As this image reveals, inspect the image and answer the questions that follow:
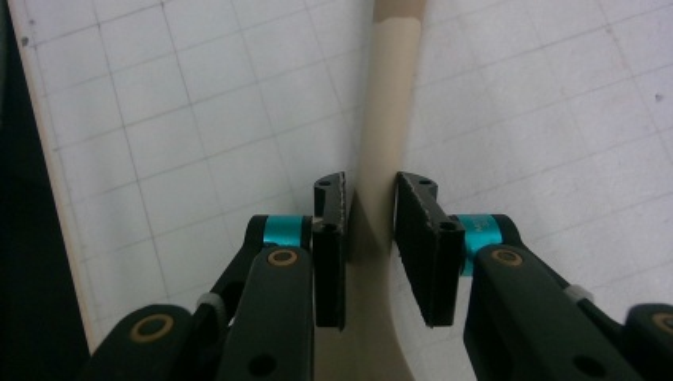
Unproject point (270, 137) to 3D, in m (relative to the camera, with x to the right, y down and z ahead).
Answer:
(-0.022, -0.017, 0.114)

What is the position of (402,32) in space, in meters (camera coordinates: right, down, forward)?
(0.019, -0.046, 0.100)

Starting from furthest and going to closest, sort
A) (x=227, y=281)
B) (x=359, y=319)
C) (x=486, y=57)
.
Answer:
1. (x=486, y=57)
2. (x=359, y=319)
3. (x=227, y=281)

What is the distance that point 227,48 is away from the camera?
118 millimetres

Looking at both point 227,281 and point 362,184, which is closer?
point 227,281

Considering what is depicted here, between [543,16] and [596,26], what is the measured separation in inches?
0.69

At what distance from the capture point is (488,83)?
0.114 m

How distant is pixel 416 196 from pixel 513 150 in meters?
0.051

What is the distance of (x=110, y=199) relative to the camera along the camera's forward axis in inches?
4.46

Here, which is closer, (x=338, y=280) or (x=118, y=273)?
(x=338, y=280)

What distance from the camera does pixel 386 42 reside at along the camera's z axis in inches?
3.95

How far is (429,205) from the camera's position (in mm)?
78

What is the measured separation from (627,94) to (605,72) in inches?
0.40

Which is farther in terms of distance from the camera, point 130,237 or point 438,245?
point 130,237

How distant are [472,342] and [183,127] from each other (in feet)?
0.343

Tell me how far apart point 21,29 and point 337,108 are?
11.6 centimetres

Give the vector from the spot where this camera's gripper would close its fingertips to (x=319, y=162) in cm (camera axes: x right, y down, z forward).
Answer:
(-1.4, -1.5, 0.0)

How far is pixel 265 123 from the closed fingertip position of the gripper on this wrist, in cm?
4.3

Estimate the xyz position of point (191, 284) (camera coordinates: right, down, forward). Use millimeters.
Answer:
(-46, 30, 109)

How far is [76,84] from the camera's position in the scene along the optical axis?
0.118 metres

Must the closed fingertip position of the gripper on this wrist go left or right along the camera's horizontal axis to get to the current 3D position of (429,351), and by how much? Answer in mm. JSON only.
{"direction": "right", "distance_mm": 19}

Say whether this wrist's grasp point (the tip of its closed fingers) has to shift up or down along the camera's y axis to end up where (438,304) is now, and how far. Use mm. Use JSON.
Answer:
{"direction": "down", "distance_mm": 18}

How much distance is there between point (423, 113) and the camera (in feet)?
0.371

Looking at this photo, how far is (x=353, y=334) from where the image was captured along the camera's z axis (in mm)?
95

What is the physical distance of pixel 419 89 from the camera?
114 millimetres

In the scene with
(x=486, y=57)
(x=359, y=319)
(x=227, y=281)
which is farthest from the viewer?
(x=486, y=57)

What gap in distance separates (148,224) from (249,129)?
0.045 meters
